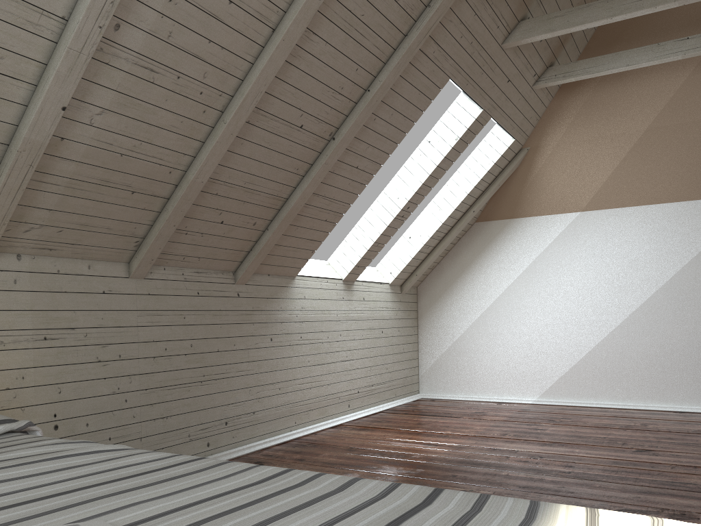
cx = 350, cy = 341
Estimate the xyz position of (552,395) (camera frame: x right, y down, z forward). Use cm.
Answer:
(139, 37, 414)

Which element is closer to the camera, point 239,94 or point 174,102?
point 174,102

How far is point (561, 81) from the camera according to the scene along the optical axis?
325cm

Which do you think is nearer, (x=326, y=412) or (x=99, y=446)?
(x=99, y=446)

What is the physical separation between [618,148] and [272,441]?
269cm

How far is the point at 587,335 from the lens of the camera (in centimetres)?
401

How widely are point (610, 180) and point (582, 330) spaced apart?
3.19ft

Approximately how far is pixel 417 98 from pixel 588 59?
114 centimetres

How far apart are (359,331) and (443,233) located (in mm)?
940

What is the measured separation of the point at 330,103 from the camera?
2.32m

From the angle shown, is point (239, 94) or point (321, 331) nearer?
point (239, 94)

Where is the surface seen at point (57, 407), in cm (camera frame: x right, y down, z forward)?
(-98, 22, 202)

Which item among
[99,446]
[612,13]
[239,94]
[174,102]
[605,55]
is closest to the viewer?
[99,446]

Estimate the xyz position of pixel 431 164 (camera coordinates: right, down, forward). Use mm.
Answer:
(447, -972, 3314)

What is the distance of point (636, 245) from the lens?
12.6ft

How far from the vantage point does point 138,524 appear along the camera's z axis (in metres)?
0.50

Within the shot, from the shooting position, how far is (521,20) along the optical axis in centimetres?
275

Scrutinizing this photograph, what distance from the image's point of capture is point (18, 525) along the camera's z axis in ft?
1.61

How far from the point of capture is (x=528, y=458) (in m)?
2.61

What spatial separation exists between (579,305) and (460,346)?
881 mm

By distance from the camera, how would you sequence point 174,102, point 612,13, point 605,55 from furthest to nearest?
point 605,55
point 612,13
point 174,102

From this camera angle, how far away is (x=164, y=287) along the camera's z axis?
2.42 meters

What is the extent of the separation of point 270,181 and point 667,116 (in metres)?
2.43
